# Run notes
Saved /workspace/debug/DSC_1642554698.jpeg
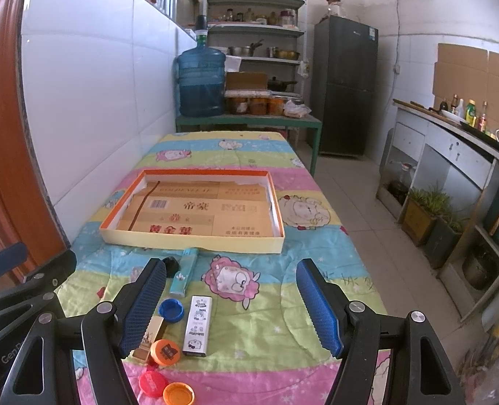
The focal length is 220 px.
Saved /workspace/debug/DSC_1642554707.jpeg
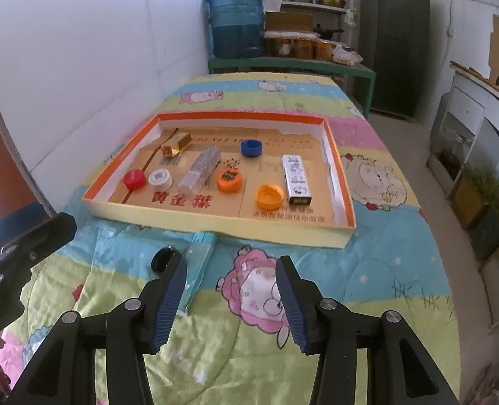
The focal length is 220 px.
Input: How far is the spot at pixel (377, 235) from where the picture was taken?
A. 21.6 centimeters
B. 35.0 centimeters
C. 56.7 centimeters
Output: A
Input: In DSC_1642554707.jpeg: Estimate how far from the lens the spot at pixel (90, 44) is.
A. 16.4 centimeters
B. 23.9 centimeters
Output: B
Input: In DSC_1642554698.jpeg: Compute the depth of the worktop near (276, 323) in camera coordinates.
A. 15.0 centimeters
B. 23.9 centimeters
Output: B
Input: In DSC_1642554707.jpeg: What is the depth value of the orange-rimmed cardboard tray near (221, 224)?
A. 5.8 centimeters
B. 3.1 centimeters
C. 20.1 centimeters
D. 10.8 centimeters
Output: C
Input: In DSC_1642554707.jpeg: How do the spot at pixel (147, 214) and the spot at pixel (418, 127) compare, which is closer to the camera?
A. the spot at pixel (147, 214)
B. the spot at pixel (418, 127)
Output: A
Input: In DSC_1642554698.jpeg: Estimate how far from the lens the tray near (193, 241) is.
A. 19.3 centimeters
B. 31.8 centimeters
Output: B
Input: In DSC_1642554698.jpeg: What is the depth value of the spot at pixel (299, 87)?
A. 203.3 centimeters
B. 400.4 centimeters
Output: A
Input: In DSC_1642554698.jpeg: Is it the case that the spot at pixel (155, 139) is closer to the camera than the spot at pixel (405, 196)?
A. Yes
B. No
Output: A
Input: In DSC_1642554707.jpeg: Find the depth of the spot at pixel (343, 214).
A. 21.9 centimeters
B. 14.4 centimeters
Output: A
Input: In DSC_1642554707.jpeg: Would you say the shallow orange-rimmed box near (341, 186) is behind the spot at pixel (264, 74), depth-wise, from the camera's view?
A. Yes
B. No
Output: B
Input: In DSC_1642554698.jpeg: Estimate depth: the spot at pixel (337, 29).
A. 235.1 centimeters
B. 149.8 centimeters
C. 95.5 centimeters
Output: B
